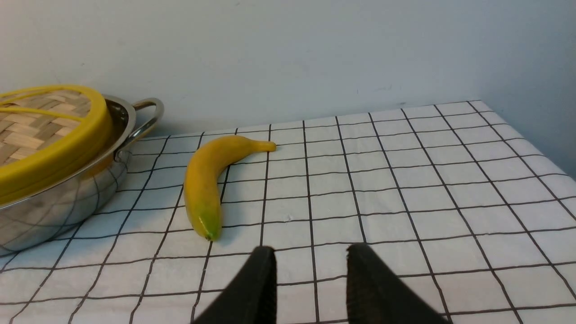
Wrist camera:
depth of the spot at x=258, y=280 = 0.094 meters
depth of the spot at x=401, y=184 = 0.431 meters
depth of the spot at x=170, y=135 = 0.581 meters
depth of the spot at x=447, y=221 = 0.378 meters
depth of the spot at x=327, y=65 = 0.547 meters
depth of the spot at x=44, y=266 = 0.374 meters
